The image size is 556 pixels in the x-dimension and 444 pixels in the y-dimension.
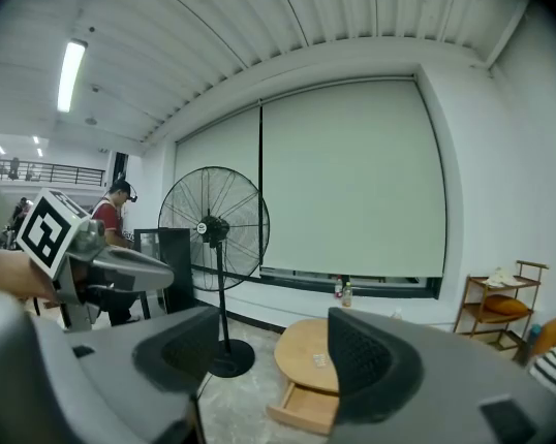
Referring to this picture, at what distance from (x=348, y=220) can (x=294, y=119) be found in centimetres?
120.9

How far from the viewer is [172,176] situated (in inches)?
92.95

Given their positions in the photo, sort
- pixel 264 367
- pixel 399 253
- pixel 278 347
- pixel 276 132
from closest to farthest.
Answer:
pixel 278 347
pixel 264 367
pixel 399 253
pixel 276 132

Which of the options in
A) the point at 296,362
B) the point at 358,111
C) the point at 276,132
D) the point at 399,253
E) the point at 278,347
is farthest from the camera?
the point at 276,132

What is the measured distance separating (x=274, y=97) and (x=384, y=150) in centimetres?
137.3

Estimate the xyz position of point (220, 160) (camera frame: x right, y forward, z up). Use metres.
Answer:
(-0.749, 1.932, 0.825)

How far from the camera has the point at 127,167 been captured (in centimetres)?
311.9

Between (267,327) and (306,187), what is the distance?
1468mm

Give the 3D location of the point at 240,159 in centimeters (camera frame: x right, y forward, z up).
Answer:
(-44.7, 179.6, 76.0)

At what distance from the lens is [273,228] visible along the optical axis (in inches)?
63.31

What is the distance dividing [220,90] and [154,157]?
181.5 cm

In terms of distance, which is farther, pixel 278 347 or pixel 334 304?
pixel 334 304

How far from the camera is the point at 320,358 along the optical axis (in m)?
0.57

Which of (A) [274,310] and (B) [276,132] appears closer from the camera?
(A) [274,310]

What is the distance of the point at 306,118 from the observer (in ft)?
4.92

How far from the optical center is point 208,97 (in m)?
1.76

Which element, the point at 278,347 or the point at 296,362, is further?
the point at 278,347

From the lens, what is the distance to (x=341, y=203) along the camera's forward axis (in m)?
1.37

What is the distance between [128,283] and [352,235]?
1459 millimetres

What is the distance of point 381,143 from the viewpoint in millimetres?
1230

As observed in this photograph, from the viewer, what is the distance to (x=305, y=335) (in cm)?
76.4

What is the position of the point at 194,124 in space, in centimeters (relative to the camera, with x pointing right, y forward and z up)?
(-126.1, 204.1, 154.0)

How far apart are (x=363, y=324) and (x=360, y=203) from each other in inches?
56.48
